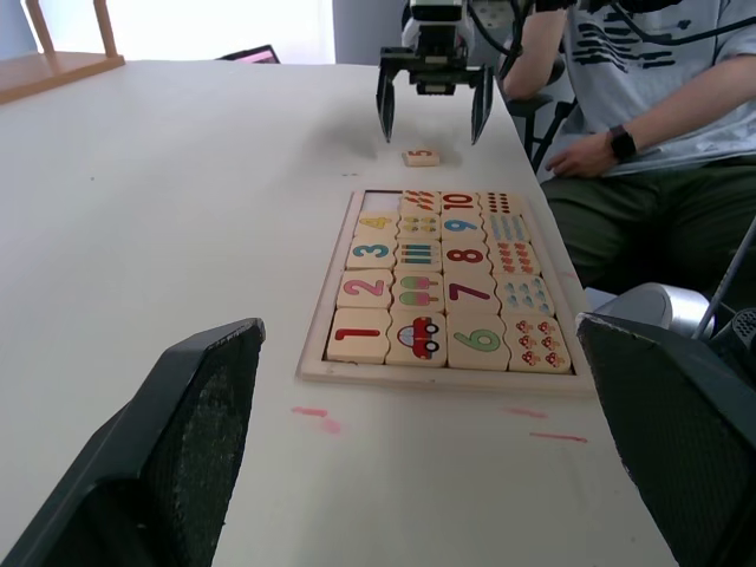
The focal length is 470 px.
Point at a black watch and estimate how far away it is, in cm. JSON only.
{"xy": [623, 144], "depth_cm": 88.3}
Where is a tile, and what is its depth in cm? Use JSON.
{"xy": [358, 339], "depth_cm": 22.4}
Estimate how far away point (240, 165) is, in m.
0.405
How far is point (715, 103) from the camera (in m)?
0.846
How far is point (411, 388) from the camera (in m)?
0.203
